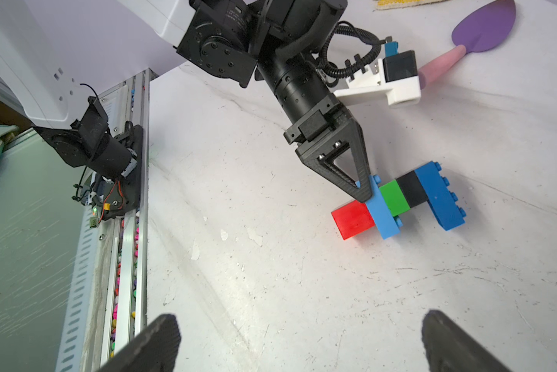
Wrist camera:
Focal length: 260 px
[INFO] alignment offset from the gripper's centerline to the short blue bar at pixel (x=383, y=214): right 8.9 centimetres; down 6.5 centimetres
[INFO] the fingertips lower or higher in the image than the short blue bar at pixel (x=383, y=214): lower
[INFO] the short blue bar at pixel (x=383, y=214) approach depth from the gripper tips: 16.8 centimetres
